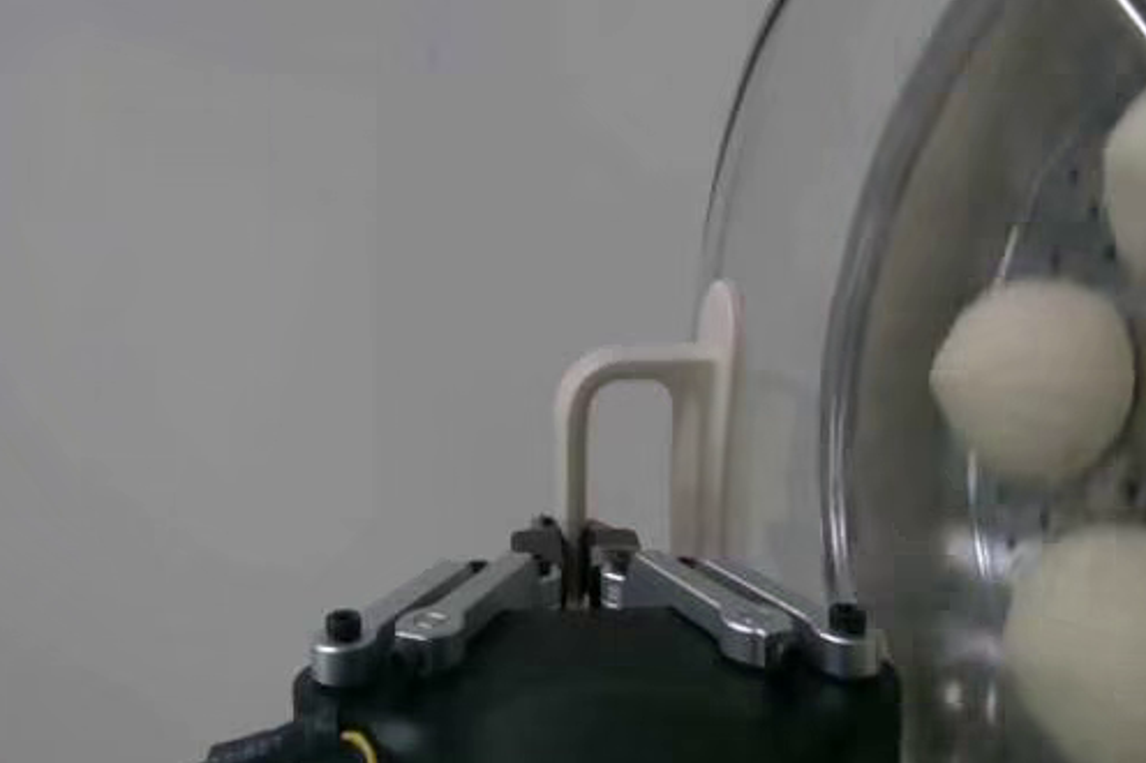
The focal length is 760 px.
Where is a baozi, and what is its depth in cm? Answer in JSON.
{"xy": [1033, 380], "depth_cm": 27.2}
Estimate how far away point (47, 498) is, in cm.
53.3
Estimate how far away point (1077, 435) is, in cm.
27.2
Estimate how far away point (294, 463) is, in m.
0.530
